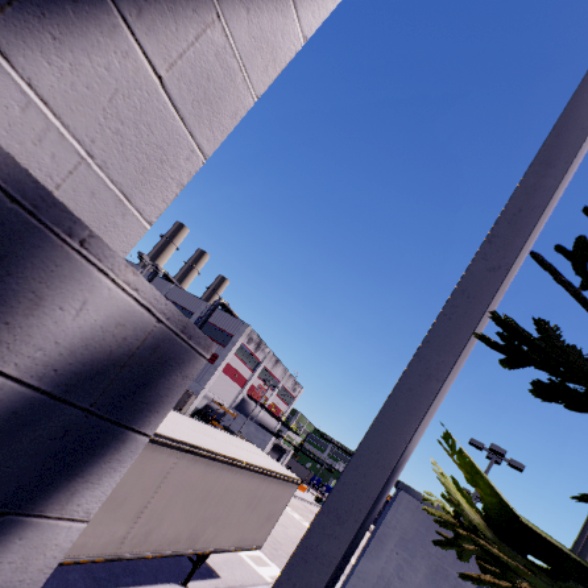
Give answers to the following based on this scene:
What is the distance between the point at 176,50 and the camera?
882 millimetres

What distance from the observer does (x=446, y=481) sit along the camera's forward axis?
1810mm

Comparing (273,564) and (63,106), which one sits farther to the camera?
(273,564)

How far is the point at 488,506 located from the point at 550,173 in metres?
1.64

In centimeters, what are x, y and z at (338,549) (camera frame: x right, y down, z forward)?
(17, 101, 157)

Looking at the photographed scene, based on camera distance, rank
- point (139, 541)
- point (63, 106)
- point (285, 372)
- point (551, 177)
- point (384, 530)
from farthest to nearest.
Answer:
point (285, 372)
point (139, 541)
point (384, 530)
point (551, 177)
point (63, 106)

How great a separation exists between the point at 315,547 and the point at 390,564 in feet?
8.63

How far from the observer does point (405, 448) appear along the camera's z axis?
1704 mm

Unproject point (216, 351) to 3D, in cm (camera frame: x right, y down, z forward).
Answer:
(-1024, 783, 5507)

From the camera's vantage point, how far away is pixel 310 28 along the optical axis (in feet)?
3.78

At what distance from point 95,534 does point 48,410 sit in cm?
895

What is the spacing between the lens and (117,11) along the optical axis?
30.5 inches

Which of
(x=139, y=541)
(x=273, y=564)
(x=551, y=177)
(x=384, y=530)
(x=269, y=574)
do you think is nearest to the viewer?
(x=551, y=177)

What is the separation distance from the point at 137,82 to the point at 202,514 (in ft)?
38.1

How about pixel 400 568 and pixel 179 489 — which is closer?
pixel 400 568

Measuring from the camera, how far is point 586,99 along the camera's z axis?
2392 mm

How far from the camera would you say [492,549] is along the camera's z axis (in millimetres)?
1350

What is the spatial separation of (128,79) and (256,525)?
15.0 m

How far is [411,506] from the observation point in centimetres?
384

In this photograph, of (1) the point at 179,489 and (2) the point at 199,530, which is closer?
(1) the point at 179,489

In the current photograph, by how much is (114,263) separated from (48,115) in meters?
0.28

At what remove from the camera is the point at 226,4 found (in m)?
0.94

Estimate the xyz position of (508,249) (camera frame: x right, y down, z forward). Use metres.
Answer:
(1.01, -0.20, 2.05)
